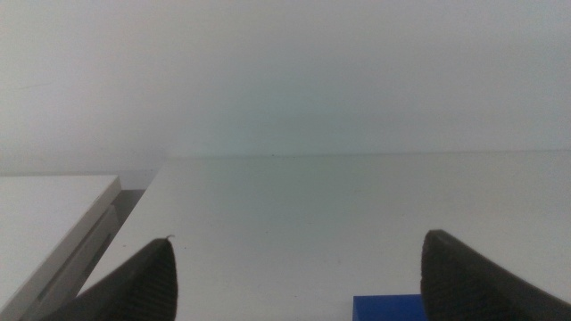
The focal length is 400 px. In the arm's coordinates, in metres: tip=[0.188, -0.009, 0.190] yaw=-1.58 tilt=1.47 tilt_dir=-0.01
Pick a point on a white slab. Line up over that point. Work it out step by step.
White slab: pixel (300, 230)
Where the gripper would land: below the image
Offset right in the image ≈ 0.016 m
Offset up in the image ≈ 0.292 m
Image right, in the arm's axes = (cos(yaw), sin(yaw)) = (cos(-1.58), sin(-1.58)) = (-0.009, -1.000)
Image up, in the arm's axes = (-sin(yaw), cos(yaw)) = (1.000, -0.009)
Move = offset right × image right + offset up × image up = 0.016 × (-0.009, -1.000) + 0.292 × (1.000, -0.009) = (0.292, -0.019) m
Goal = tip + move = (0.188, -0.009) + (0.292, -0.019) = (0.480, -0.028) m
Length of the move = √(0.292² + (-0.019)²) = 0.293 m
Already lined up (within 0.02 m)? 0.293 ≥ 0.02, so no
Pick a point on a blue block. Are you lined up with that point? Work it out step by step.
Blue block: pixel (376, 308)
Where the gripper would land: below the image
Offset right in the image ≈ 0.065 m
Offset up in the image ≈ 0.126 m
Image right, in the arm's axes = (cos(yaw), sin(yaw)) = (cos(-1.58), sin(-1.58)) = (-0.009, -1.000)
Image up, in the arm's axes = (-sin(yaw), cos(yaw)) = (1.000, -0.009)
Move = offset right × image right + offset up × image up = 0.065 × (-0.009, -1.000) + 0.126 × (1.000, -0.009) = (0.125, -0.066) m
Goal = tip + move = (0.188, -0.009) + (0.125, -0.066) = (0.313, -0.075) m
Length of the move = √(0.125² + (-0.066)²) = 0.141 m
Lined up (within 0.02 m)? 0.141 ≥ 0.02, so no
